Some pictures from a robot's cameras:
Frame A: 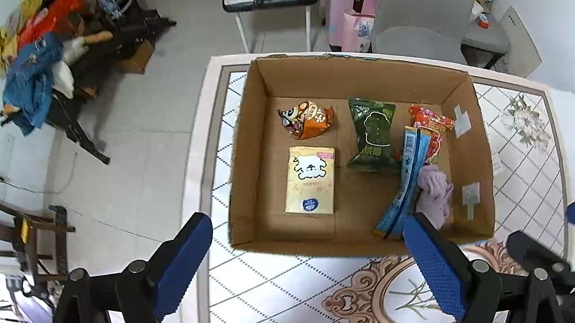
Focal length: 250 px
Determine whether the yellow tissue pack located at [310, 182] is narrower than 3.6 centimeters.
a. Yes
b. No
b. No
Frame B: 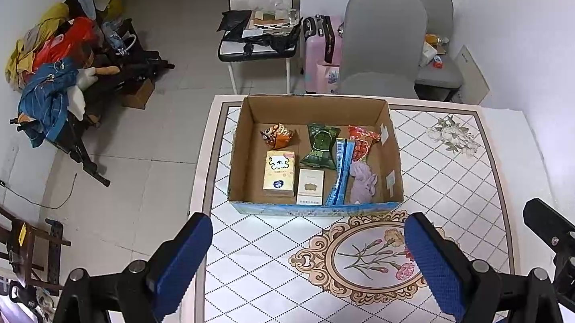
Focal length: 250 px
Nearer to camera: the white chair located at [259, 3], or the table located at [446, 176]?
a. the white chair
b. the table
b. the table
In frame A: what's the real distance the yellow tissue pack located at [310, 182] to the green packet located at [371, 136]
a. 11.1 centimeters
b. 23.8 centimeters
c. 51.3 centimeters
a. 11.1 centimeters
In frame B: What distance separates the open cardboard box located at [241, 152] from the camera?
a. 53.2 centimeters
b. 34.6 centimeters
a. 53.2 centimeters
